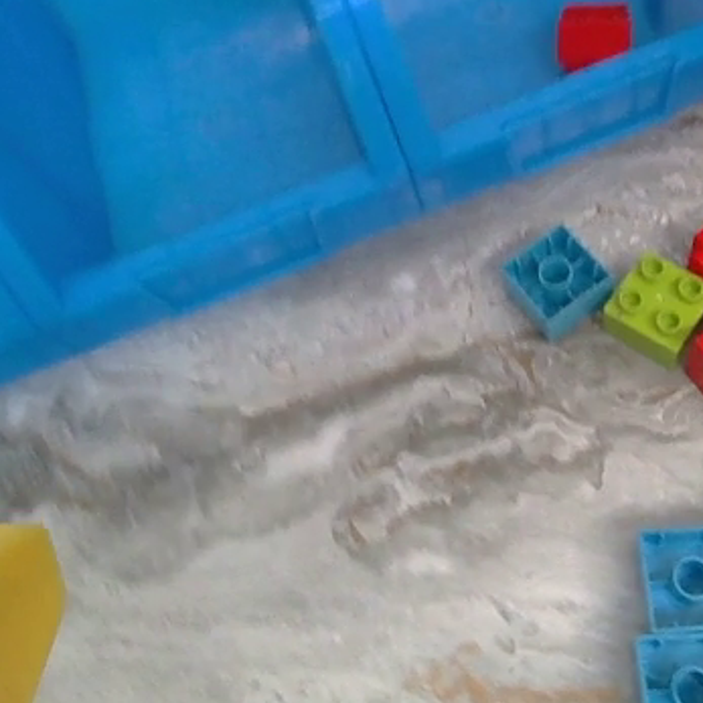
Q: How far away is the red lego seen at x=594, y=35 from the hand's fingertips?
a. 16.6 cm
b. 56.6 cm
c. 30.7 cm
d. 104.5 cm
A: c
